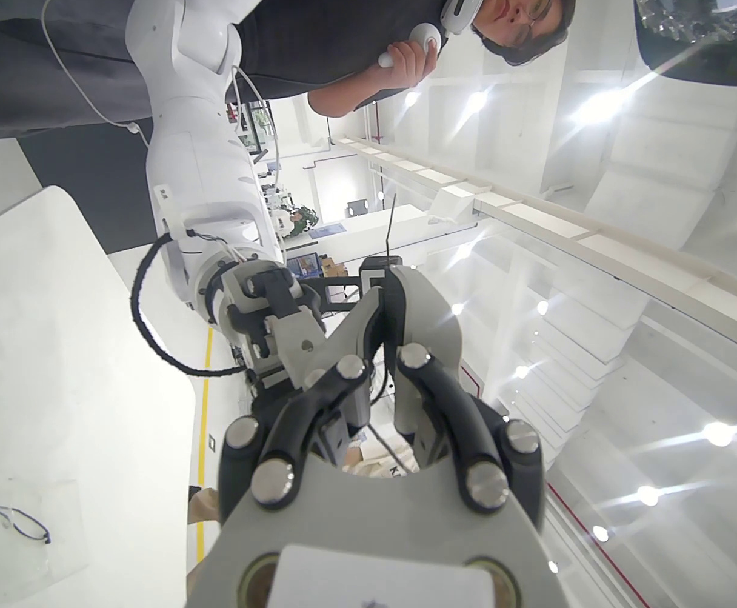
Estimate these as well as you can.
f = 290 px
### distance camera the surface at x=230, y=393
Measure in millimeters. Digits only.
3357

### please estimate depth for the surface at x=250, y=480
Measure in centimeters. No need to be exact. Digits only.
7

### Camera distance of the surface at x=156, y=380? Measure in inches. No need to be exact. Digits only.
25

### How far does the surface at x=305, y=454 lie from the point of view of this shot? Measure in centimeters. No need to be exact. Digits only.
7

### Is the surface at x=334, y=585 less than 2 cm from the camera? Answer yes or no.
no

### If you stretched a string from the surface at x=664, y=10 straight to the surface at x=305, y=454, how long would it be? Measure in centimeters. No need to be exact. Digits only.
44

